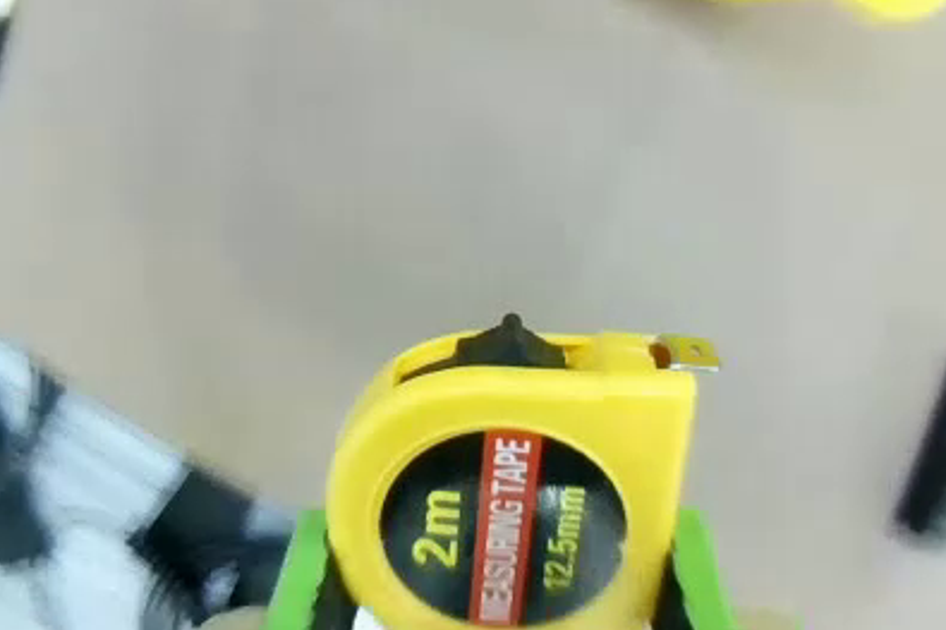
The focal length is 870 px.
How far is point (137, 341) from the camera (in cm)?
46.6
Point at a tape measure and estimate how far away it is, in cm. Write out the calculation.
Location: (506, 475)
Opposite edges: (340, 436), (674, 523)
Apparent span = √((674 - 340)² + (523 - 436)²) = 345 px
True span ≈ 4.9 cm
Distance from the camera = focal length × true span / apparent span = 870 × 4.9 / 345 = 12.4 cm
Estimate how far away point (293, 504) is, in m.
0.48
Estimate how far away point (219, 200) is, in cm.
45.7
